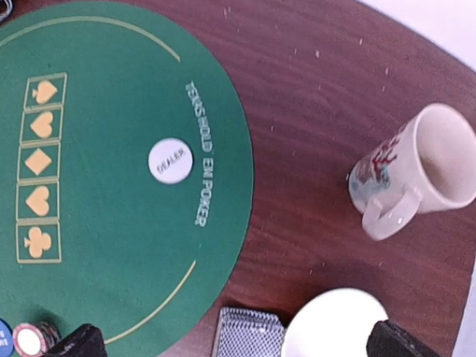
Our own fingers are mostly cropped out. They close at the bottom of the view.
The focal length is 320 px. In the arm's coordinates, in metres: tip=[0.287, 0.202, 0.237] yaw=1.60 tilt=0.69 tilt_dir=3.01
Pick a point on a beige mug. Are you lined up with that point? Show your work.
Beige mug: at (386, 178)
Going straight down, the gripper lands at: (206, 289)
Error right in the picture ≈ 0.159 m
Error up in the picture ≈ 0.096 m
Picture right, in the arm's axes = (cos(yaw), sin(yaw)) = (cos(1.60), sin(1.60)) = (-0.029, 1.000)
Picture up, in the arm's axes = (-sin(yaw), cos(yaw)) = (-1.000, -0.029)
Move = error right × picture right + error up × picture up = 0.159 × (-0.029, 1.000) + 0.096 × (-1.000, -0.029) = (-0.101, 0.156) m
Goal = tip + move = (0.287, 0.202) + (-0.101, 0.156) = (0.186, 0.358) m
Length of the move = √((-0.101)² + 0.156²) = 0.186 m
Lined up (within 0.02 m)? 0.186 ≥ 0.02, so no
